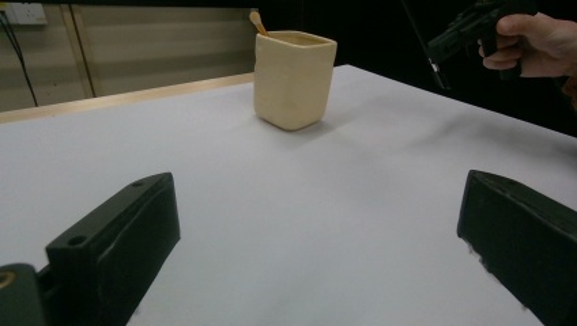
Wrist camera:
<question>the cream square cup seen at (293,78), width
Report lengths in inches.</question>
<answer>3.8</answer>
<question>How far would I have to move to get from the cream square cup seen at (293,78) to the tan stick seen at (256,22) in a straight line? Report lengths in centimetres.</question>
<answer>8.2</answer>
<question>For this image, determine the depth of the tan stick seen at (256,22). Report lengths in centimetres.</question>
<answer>35.1</answer>
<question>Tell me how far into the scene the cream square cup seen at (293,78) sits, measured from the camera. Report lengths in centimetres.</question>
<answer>34.4</answer>
